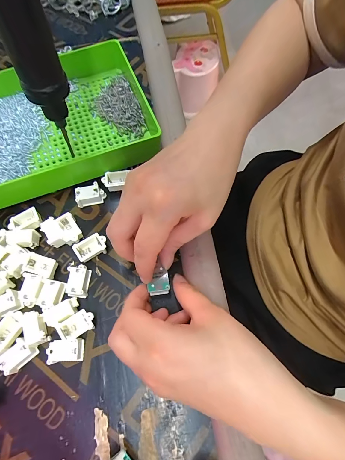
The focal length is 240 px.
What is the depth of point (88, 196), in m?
0.236
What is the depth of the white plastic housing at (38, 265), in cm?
22.0
